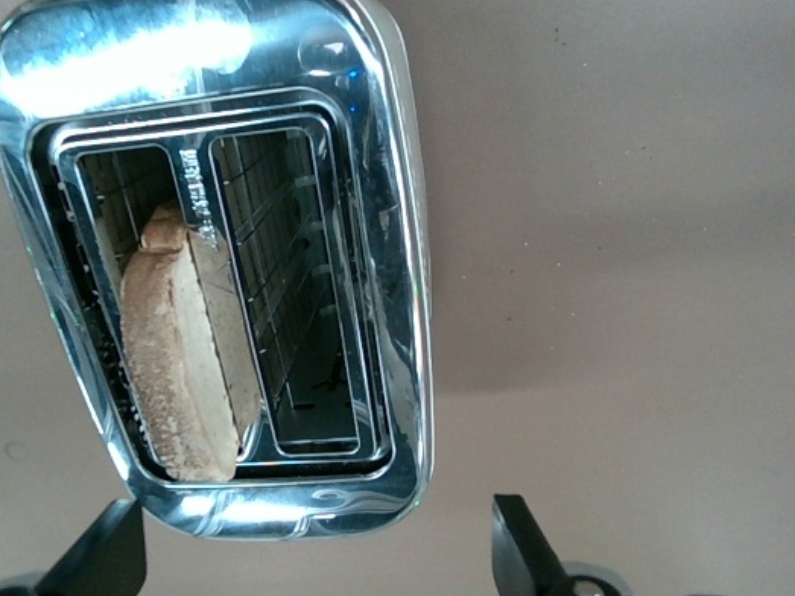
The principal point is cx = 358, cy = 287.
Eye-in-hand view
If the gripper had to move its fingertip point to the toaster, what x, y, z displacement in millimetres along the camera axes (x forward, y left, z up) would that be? 32, 33, 128
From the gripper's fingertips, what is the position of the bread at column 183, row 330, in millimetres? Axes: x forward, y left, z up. 36, 50, 48
